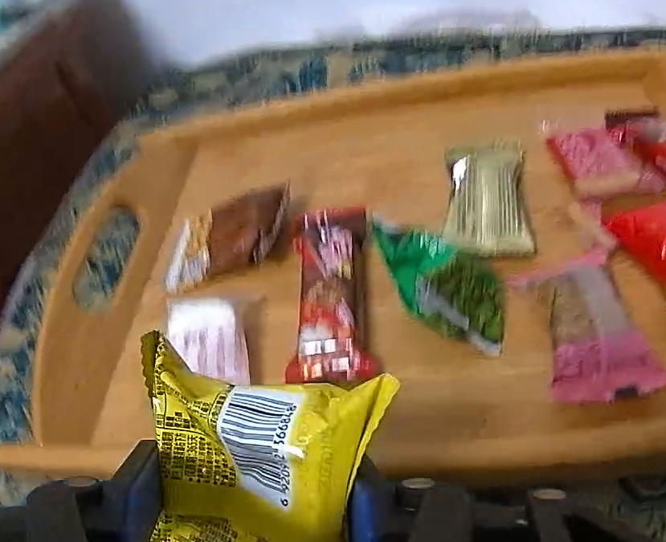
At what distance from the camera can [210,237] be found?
12.06 inches

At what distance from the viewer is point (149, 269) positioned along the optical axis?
318 millimetres

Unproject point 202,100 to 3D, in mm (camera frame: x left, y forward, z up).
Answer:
(107, 483, 145)

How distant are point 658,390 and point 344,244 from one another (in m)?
0.148

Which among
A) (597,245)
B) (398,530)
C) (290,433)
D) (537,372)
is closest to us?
(398,530)

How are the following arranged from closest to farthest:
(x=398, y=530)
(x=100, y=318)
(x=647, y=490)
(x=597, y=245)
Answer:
1. (x=398, y=530)
2. (x=647, y=490)
3. (x=597, y=245)
4. (x=100, y=318)

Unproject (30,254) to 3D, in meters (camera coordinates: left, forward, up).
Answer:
(0.241, 0.438, 0.016)

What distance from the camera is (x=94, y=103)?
0.516 metres

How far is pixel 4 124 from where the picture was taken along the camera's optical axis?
0.403 metres

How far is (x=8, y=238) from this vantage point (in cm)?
41.6

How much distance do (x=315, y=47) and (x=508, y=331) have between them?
0.357 meters

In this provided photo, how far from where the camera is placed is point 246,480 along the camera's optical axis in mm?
121

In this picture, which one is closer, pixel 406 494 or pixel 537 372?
pixel 406 494

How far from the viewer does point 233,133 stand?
15.16 inches

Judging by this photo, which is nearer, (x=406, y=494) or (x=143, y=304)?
(x=406, y=494)

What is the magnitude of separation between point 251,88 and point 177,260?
0.585ft

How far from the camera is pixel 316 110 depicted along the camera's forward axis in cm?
36.9

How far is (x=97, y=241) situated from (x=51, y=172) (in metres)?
0.191

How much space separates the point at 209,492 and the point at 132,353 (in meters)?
0.171

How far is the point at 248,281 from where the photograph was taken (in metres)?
0.291

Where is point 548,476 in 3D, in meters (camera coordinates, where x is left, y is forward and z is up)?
(-0.073, 0.181, -0.066)

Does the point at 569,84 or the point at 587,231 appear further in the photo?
the point at 569,84

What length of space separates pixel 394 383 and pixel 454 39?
1.266 feet
